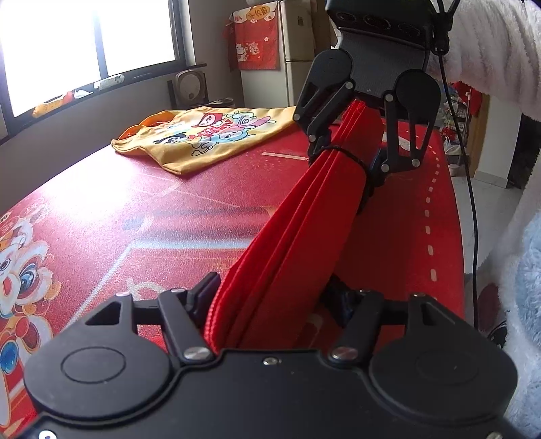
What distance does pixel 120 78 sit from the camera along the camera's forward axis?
3.836 feet

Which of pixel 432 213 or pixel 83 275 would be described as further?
pixel 432 213

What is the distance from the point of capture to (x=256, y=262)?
0.108 m

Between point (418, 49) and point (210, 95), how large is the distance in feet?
6.445

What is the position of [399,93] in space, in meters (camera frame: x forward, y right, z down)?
(0.202, 0.127, -0.126)

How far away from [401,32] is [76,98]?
1.532 metres

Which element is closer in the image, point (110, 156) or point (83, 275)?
point (83, 275)

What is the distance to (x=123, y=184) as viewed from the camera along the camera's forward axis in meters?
0.344

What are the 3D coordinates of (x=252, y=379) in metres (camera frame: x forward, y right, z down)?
(0.052, -0.004, 0.039)

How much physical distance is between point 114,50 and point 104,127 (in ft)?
1.904

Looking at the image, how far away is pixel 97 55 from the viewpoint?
41.09 inches

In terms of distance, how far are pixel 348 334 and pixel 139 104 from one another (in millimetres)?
1745

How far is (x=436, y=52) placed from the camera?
7.24 inches

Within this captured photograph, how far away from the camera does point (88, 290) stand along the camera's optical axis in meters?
0.172

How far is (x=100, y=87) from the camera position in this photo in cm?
108.0

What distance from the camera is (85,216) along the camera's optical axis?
278 mm

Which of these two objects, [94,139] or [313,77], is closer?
[313,77]
